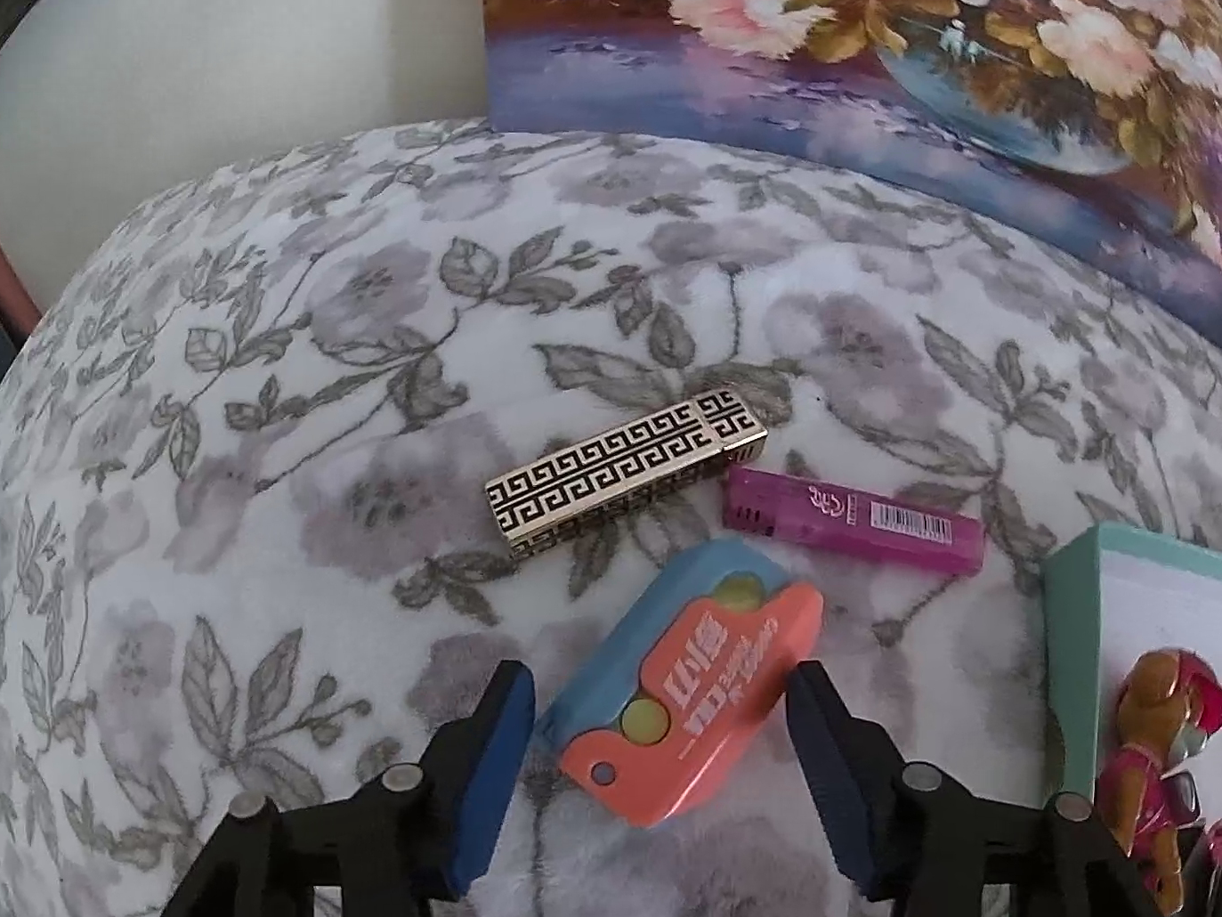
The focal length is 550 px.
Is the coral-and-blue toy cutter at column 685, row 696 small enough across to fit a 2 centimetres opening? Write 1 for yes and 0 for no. 0
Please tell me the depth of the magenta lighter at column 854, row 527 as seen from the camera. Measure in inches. Approximately 5.8 inches.
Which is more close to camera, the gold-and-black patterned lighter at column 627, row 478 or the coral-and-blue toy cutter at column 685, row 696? That would be the coral-and-blue toy cutter.
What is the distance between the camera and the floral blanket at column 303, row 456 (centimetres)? Depth: 16.6 centimetres.
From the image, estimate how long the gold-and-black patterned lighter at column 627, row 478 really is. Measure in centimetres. I'd guess 8.0 centimetres.
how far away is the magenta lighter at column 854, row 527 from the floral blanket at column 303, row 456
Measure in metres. Straight line: 0.185 metres.
